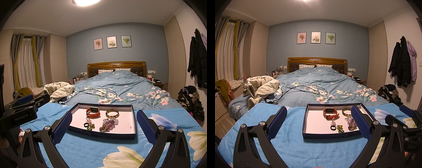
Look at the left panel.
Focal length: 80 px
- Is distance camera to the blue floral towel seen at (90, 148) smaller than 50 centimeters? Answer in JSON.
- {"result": true}
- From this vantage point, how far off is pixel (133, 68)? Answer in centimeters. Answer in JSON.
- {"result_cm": 210}
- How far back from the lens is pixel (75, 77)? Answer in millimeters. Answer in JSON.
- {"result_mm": 2597}
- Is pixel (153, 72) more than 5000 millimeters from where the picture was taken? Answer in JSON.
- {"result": false}
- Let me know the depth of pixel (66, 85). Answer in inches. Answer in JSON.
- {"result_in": 41}
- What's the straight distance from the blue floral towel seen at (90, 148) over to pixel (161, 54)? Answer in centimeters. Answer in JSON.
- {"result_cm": 275}
